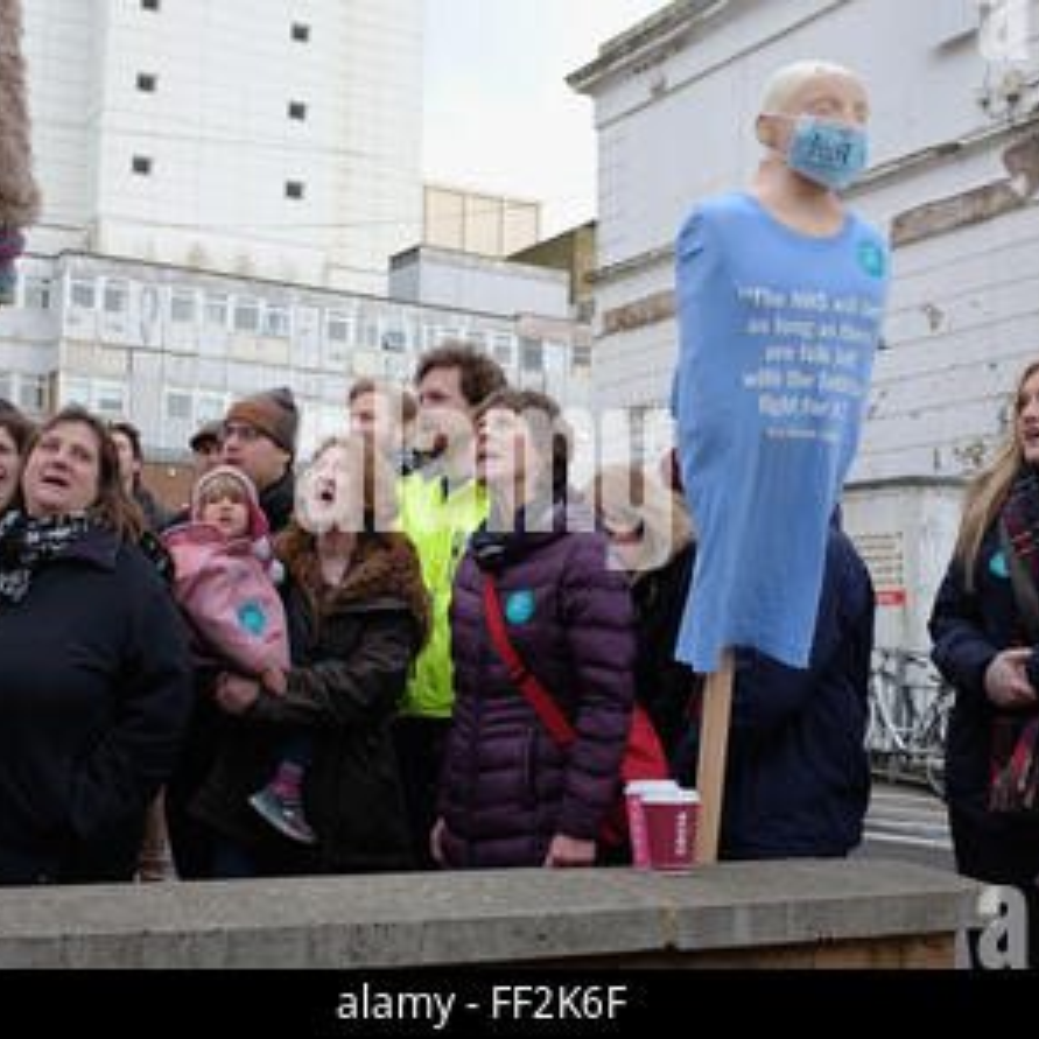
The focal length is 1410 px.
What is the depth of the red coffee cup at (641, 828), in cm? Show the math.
Edge pixels: (652, 780), (652, 868)
Actual size ~ 18.5 cm
Size in the image = 868 - 780 = 88 px
Depth = focal length * actual size / size in the image = 1410 * 18.5 / 88 = 296.4 cm
